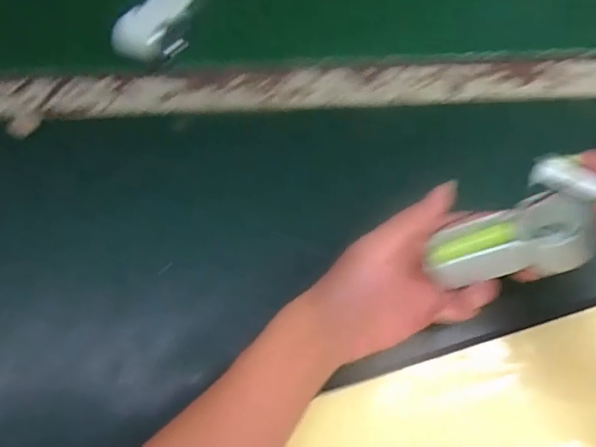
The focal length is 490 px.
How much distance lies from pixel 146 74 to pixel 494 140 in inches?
15.88

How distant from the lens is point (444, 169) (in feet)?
1.936

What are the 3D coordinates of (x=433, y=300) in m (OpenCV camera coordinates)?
(0.091, 0.051, 0.322)

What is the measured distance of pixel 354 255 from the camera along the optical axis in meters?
0.304

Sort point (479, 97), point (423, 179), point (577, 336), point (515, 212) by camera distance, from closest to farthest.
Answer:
point (515, 212), point (577, 336), point (479, 97), point (423, 179)

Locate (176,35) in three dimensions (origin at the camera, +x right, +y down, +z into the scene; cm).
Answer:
(-11.4, -17.8, 46.5)

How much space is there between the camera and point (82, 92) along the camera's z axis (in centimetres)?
45.2

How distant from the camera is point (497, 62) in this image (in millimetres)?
430

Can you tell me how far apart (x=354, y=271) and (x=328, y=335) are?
0.044 meters

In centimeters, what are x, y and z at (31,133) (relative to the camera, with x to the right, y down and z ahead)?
(-23.8, -8.1, 44.9)

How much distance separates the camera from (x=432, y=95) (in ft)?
1.385

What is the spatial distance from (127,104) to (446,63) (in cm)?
29.2

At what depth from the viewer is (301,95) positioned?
17.20 inches

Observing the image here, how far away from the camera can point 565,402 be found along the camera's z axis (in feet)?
1.105

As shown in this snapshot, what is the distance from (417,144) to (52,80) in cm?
39.0

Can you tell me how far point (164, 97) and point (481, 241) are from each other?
1.000ft

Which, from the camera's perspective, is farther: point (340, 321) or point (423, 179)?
point (423, 179)

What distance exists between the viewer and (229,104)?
1.447 ft

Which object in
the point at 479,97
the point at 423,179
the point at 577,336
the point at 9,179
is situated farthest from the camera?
the point at 423,179

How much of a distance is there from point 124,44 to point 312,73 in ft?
0.563

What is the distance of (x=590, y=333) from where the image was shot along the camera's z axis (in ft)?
1.132

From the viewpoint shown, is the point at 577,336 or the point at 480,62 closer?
the point at 577,336

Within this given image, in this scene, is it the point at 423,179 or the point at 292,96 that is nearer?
the point at 292,96
